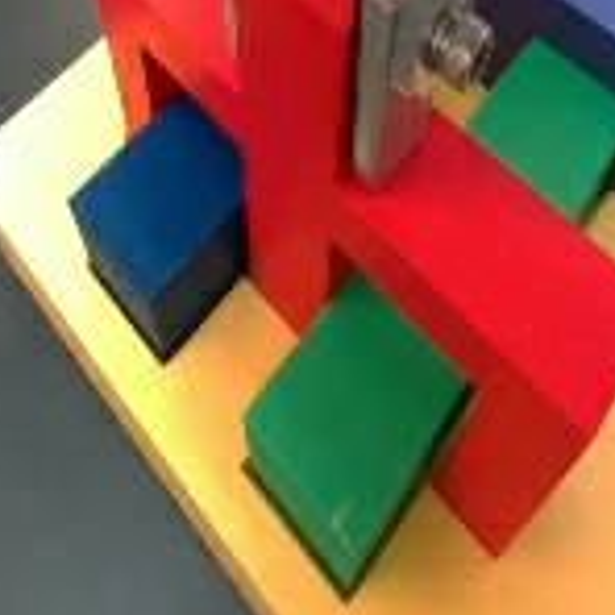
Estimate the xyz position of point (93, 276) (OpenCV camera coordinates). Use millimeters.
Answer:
(-69, -8, 206)

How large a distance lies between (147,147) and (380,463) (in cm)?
9.7

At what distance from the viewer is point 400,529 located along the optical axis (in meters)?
0.179

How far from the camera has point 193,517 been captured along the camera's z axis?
0.215 metres

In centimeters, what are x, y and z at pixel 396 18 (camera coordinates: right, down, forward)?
(1.5, -3.6, 10.6)

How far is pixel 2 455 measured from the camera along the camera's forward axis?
24.1 centimetres

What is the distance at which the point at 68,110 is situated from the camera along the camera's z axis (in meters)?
0.230

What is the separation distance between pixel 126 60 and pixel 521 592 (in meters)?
0.157

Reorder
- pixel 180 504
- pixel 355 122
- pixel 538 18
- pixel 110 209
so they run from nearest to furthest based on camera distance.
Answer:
pixel 355 122 → pixel 110 209 → pixel 538 18 → pixel 180 504

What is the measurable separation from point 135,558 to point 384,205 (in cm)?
14.5

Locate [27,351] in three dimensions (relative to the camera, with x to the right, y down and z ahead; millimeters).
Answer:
(-111, 13, 256)

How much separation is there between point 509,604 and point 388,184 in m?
0.090

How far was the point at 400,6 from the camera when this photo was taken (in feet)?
0.341

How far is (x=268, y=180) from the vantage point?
158mm

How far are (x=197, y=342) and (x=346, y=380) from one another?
0.183 feet

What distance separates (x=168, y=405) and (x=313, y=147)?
84mm

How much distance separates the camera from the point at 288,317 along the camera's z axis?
197mm

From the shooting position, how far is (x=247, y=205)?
17.7 cm

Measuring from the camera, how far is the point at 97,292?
8.04 inches

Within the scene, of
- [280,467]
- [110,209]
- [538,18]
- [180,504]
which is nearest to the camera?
[280,467]

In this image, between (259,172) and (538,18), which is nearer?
(259,172)

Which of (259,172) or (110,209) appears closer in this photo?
(259,172)

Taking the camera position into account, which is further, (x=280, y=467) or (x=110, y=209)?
(x=110, y=209)
